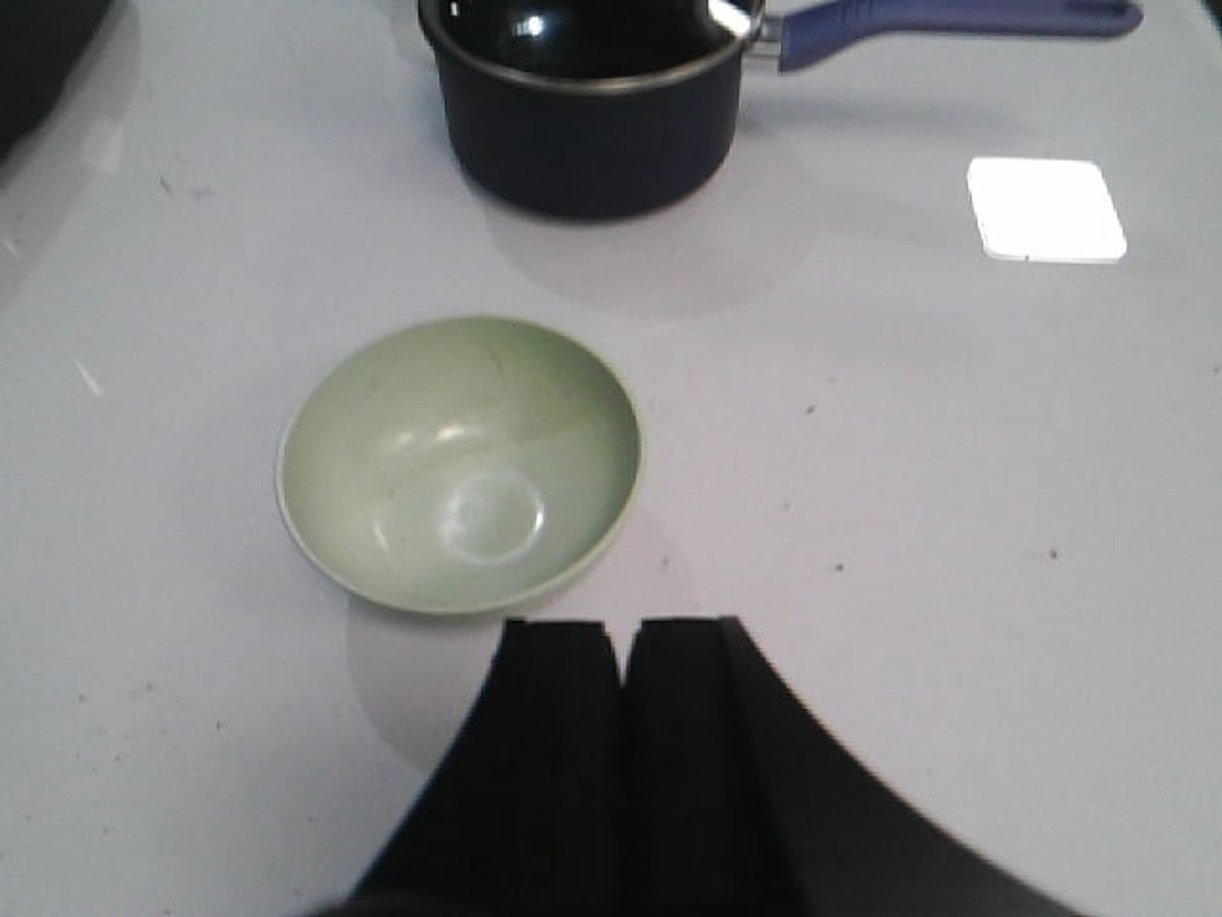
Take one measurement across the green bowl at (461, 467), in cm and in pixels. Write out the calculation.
Actual size ≈ 13.5 cm
Opposite edges: (279, 465), (640, 465)
Size in pixels = 640 - 279 = 361 px
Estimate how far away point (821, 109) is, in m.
0.551
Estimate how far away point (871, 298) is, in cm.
46.6
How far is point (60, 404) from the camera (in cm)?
42.6
